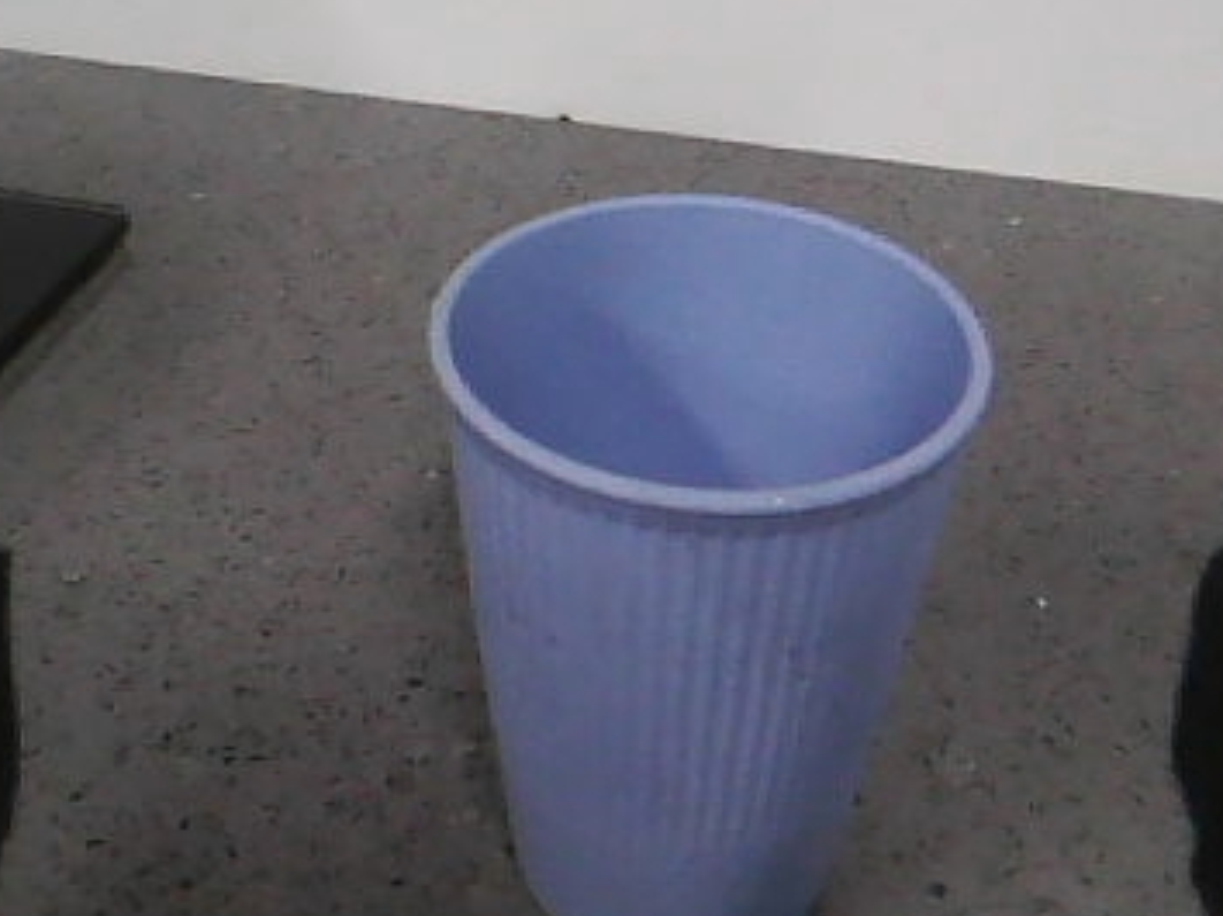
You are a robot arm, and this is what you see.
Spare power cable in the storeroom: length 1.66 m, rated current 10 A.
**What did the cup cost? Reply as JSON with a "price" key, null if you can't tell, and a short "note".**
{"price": null, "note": "can't tell the price from a photo"}

**Determine whether the light blue ribbed cup seen at (699, 565) is narrower than 0.17 m. (Y/N)**
Y

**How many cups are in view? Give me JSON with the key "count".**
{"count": 1}

**Depth reading at the light blue ribbed cup seen at (699, 565)? Answer in a sentence.**
Seen from the camera, the light blue ribbed cup seen at (699, 565) lies at a depth of 0.220 m.

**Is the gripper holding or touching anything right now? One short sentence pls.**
No, the gripper doesn't appear to be holding or touching anything.

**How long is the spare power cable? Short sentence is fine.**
The spare power cable is 1.66 m long.

